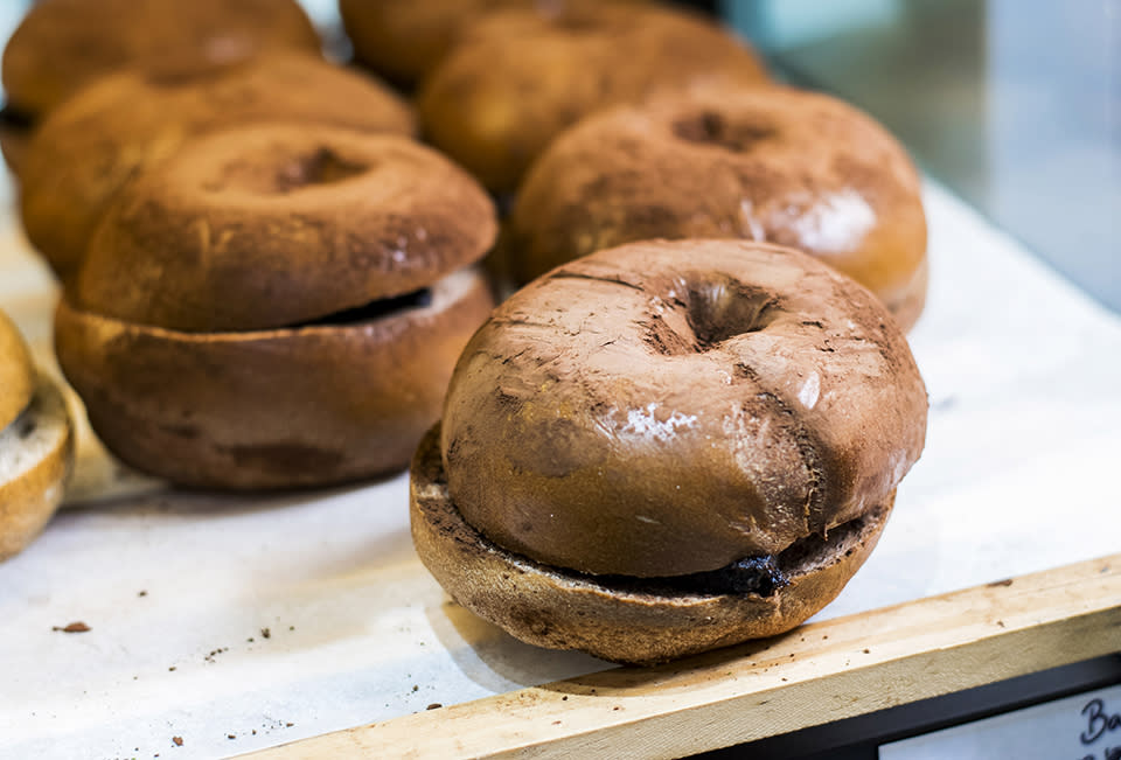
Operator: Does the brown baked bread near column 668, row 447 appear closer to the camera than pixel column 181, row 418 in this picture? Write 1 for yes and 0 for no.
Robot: 1
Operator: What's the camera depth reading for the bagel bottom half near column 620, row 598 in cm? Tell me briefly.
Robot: The bagel bottom half near column 620, row 598 sits about 39.0 centimetres away.
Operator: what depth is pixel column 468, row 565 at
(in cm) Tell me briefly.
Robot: Looks like 40.4 centimetres.
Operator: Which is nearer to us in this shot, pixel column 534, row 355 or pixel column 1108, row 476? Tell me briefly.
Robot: Pixel column 534, row 355 is closest.
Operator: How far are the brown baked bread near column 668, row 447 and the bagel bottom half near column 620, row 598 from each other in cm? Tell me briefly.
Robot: approx 3.4 centimetres
